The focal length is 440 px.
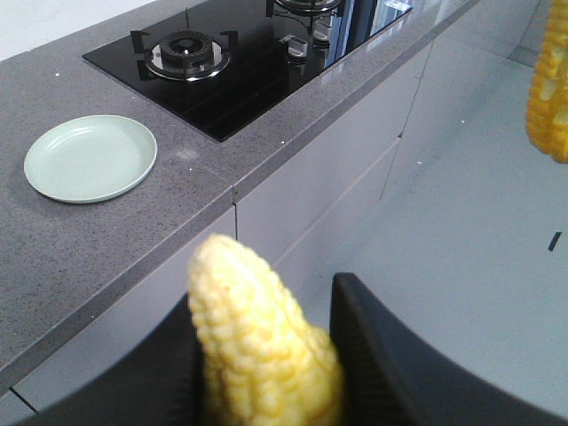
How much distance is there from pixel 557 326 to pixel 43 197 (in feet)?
5.265

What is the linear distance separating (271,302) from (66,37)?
107.5cm

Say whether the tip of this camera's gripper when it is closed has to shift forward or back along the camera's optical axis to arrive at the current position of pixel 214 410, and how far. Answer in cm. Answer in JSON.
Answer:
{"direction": "back", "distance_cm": 2.8}

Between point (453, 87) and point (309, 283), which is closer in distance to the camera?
point (309, 283)

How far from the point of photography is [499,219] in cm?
180.1

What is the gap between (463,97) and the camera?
1919mm

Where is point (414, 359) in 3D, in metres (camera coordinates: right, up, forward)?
(0.024, -0.029, 0.076)

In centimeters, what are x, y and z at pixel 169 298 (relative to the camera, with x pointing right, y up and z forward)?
(-17.1, -17.1, 71.4)

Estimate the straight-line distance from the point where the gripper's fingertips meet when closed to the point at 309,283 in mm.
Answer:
1456

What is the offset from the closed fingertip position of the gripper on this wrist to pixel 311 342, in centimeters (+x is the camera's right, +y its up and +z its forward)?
(0.7, 0.1, -3.6)

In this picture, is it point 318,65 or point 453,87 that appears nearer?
point 318,65

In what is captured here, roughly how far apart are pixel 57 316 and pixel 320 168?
610 millimetres

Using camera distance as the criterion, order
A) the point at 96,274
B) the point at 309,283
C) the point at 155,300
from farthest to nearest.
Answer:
the point at 309,283 > the point at 155,300 > the point at 96,274

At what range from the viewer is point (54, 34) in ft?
3.186

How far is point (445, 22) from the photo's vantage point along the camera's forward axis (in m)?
1.163

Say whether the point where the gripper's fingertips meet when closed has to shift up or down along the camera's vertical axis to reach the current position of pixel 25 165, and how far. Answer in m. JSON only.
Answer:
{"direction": "up", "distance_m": 0.072}

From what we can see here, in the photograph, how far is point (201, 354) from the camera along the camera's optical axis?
0.261ft

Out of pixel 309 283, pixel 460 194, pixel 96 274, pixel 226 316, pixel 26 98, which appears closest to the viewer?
pixel 226 316

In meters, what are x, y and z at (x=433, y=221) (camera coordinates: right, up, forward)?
(0.643, -0.113, 1.778)

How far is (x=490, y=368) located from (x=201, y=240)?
45.00 inches

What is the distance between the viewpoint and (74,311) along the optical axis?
1.785 feet

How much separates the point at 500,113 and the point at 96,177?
2.213 meters

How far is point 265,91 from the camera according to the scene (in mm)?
872

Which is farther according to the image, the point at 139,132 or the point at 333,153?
the point at 333,153

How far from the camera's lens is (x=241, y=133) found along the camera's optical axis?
2.577ft

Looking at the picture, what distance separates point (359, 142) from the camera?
111.3cm

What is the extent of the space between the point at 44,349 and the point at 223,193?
31.3 cm
